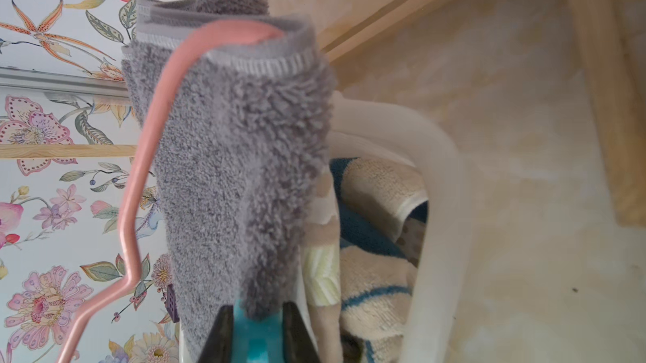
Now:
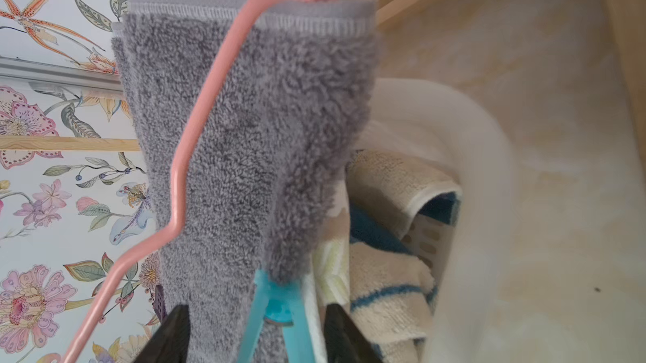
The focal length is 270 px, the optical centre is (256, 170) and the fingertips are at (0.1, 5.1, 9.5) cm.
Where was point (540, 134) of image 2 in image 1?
[521, 143]
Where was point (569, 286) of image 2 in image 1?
[549, 286]
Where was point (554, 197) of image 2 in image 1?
[534, 203]
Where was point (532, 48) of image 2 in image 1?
[513, 62]
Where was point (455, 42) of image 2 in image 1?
[443, 54]
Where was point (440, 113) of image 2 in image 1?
[410, 136]
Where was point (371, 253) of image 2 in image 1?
[362, 256]
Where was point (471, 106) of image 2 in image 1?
[435, 131]
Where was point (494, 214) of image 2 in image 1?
[455, 227]
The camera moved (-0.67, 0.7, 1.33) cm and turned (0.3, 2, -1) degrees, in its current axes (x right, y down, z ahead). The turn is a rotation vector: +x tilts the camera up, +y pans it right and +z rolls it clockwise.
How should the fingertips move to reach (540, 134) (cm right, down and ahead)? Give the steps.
In image 1: (521, 143)
Lens distortion: small
With the camera's turn undone = (521, 143) rotated by (-0.3, -2, 1) degrees = (503, 150)
Parallax in x = 503 − 540 = -37 px
Pixels from centre = 503 − 256 = 247 px
Depth = (focal length × move right − pixels from centre × move ahead) ÷ parallax = (270 × (-0.67) − 247 × 1.33) ÷ (-37) = (-180.9 − 328.51) ÷ (-37) = -509.41 ÷ (-37) = 13.8 cm
Right of the camera ≈ 14.6 cm
Down from the camera ≈ -1.7 cm
From the fingertips = (right, down, depth) − fingertips = (14.6, -1.7, 13.8) − (0.1, 5.1, 9.5) = (14.5, -6.8, 4.3) cm
Would closing now pinch that exact spot? no
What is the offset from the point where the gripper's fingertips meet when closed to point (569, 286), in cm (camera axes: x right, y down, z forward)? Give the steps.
In image 1: (549, 286)
Lens distortion: small
With the camera's turn undone = (549, 286) rotated by (-0.3, -2, 1) degrees = (528, 288)
Parallax in x = 528 − 569 = -41 px
Pixels from centre = 528 − 256 = 272 px
Depth = (focal length × move right − pixels from centre × move ahead) ÷ parallax = (270 × (-0.67) − 272 × 1.33) ÷ (-41) = (-180.9 − 361.76) ÷ (-41) = -542.66 ÷ (-41) = 13.2 cm
Right of the camera ≈ 15.4 cm
Down from the camera ≈ 5.3 cm
From the fingertips = (right, down, depth) − fingertips = (15.4, 5.3, 13.2) − (0.1, 5.1, 9.5) = (15.3, 0.2, 3.7) cm
Would closing now pinch that exact spot? no
